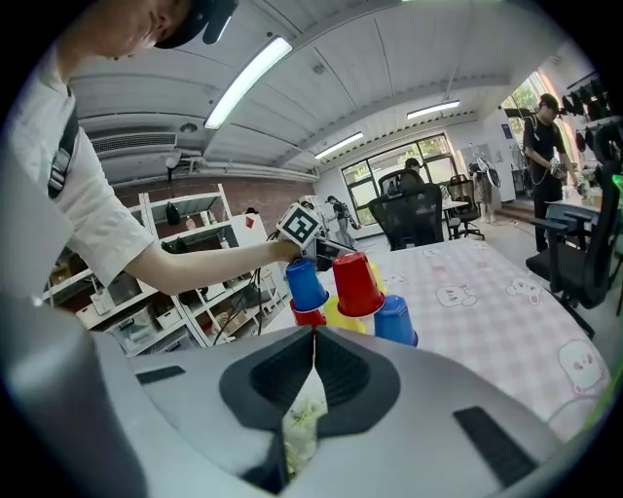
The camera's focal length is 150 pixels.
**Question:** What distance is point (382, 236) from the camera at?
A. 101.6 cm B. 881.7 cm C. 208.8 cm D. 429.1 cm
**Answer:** D.

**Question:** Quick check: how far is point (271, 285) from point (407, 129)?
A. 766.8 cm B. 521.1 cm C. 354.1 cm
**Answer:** B.

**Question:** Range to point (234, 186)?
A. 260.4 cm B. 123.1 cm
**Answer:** A.

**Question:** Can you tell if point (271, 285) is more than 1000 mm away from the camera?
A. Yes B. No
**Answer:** A.

